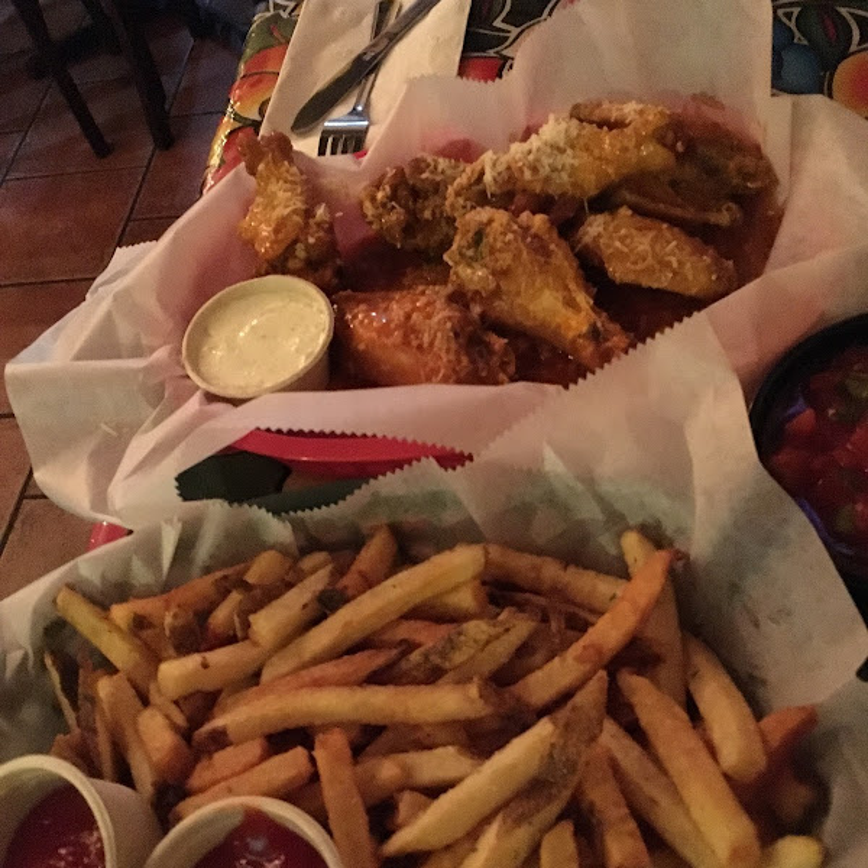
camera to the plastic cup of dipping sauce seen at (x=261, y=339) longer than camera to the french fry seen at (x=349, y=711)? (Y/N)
Y

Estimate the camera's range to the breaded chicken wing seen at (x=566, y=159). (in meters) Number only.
0.592

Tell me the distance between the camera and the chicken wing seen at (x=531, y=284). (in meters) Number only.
0.569

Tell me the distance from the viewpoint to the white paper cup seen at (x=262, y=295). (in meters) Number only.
0.612

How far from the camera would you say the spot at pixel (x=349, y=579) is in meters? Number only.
0.514

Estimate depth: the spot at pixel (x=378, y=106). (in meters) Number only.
0.694

